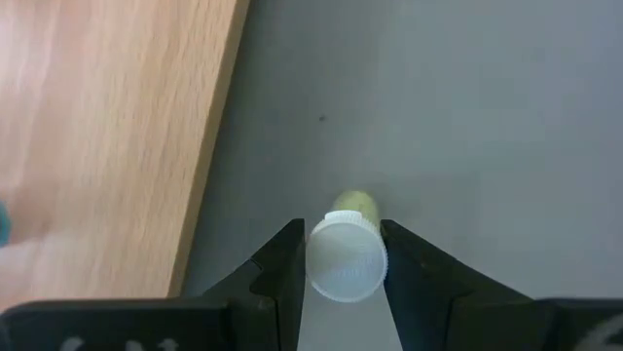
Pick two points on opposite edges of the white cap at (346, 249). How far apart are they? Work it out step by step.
True span ≈ 2.7 cm
Opposite edges: (346, 211), (346, 301)
Apparent span = 301 - 211 = 90 px
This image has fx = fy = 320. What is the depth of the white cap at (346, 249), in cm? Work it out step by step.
Distance = focal length × true span / apparent span = 320 × 2.7 / 90 = 9.6 cm
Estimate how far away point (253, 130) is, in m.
0.16
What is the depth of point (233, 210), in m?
0.16
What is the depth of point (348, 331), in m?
0.17
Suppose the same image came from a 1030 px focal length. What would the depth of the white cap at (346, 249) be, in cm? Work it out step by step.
Distance = focal length × true span / apparent span = 1030 × 2.7 / 90 = 30.9 cm
